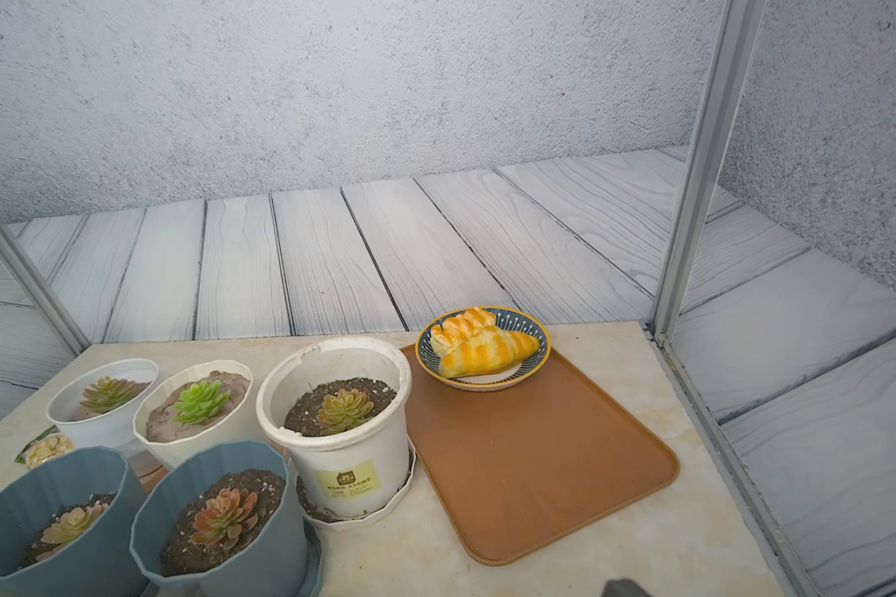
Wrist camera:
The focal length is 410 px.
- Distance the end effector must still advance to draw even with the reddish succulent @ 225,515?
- 20.4 cm along the approach axis.
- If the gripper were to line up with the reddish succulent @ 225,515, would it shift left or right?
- Left, as far as I can tell.
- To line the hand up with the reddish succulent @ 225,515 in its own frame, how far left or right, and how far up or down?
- Shift 16.7 cm left and 19.4 cm down.
